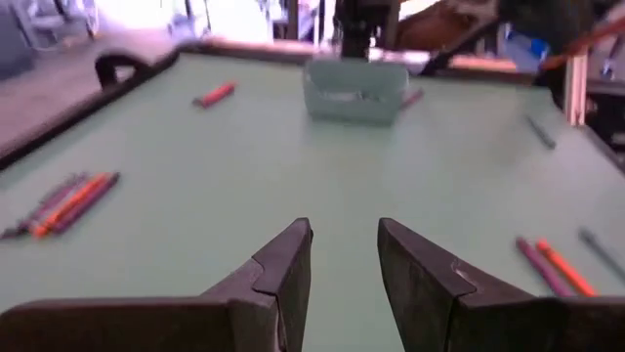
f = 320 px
Question: Would moving the gripper 20 cm in its pointing direction leave it still before the orange crayon at pixel [557, 259]?
Answer: Nope.

Question: sideways + vertical offset from gripper axis to the orange crayon at pixel [557, 259]
I need it in cm. Round it.
Answer: 20 right, then 10 down

